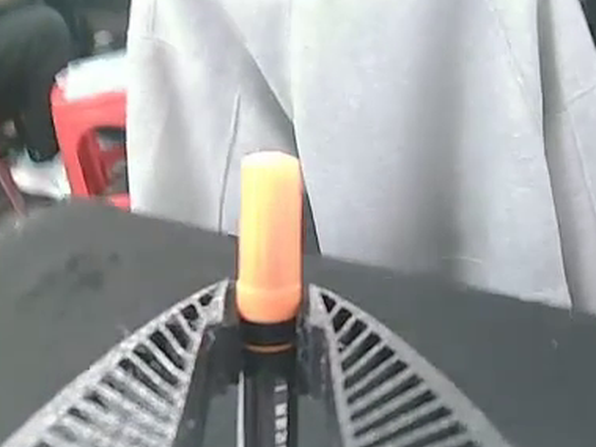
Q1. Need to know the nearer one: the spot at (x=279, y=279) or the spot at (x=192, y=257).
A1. The spot at (x=279, y=279) is in front.

